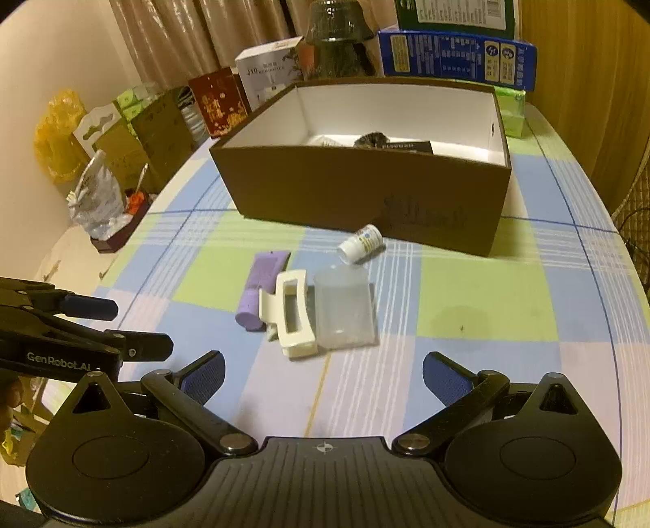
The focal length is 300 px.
[request] Estimate the camera's range to the point at x=331, y=241. (in centimeters)
[reply] 35.9 centimetres
[request] the point at x=262, y=179 or the point at x=309, y=387 nearer to camera
[reply] the point at x=309, y=387
[request] Depth reading at the point at x=505, y=118, in centimeters?
[reply] 41.1 centimetres
[request] Tell me how far into the scene the point at x=369, y=160 sits, measured from the camera. (in centimeters)
[reply] 26.4 centimetres
